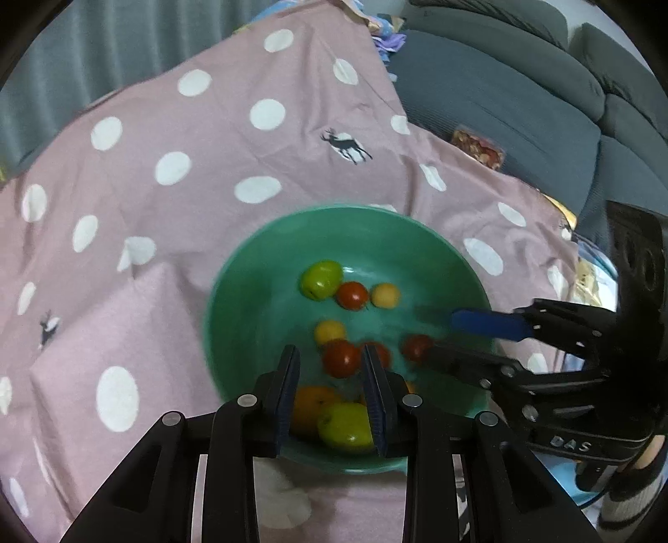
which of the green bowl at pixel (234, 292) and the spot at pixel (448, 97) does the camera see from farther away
The spot at pixel (448, 97) sits farther back.
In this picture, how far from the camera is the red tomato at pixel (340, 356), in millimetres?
Looks like 191mm.
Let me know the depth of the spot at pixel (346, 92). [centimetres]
I'd estimate 41.3cm.
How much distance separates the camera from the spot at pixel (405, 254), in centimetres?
I'd estimate 23.7cm.
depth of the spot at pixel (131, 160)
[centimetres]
I'd estimate 32.1cm.
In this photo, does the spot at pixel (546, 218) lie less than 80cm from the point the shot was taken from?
Yes.
